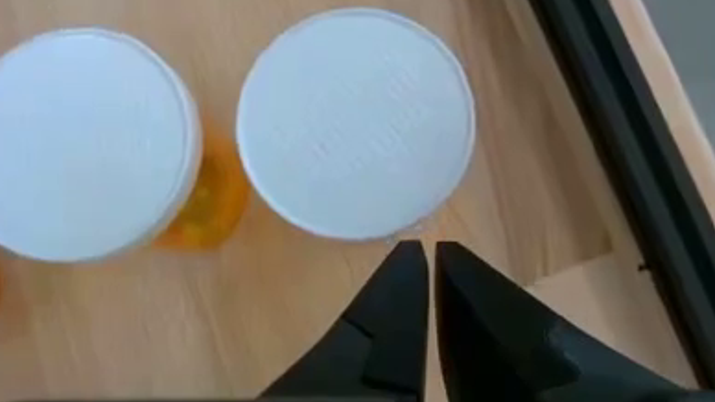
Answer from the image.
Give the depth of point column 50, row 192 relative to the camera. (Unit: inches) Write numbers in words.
four inches
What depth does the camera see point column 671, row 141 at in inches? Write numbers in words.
eight inches
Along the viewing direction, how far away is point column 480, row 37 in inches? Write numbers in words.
nine inches
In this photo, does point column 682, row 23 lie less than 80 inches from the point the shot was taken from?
yes
